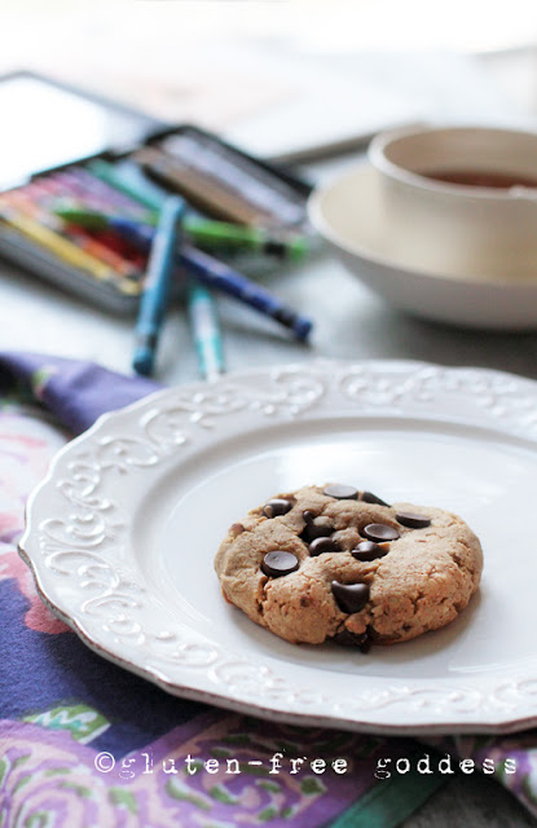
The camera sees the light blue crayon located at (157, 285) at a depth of 588 mm.
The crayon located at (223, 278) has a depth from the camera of 602 mm.
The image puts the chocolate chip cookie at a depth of 421 mm.
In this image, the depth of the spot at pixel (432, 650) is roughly 413 mm.
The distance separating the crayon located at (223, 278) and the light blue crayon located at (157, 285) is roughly 30 mm.
